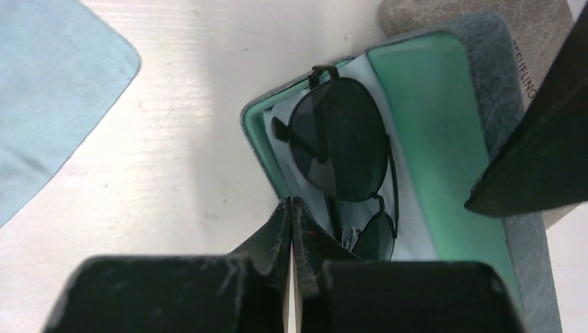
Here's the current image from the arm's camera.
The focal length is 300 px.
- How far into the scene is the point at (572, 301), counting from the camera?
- From where the picture was taken, the point at (572, 301) is about 0.239 meters away.
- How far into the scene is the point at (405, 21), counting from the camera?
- From where the picture was taken, the point at (405, 21) is about 0.134 meters away.
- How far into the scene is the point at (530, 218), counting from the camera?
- From where the picture was taken, the point at (530, 218) is about 0.100 meters away.
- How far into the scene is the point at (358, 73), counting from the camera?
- From where the picture was taken, the point at (358, 73) is about 0.140 meters away.
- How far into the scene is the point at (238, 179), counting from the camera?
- From where the picture was taken, the point at (238, 179) is about 0.164 meters away.
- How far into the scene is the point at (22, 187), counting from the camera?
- From where the picture was taken, the point at (22, 187) is about 0.146 meters away.
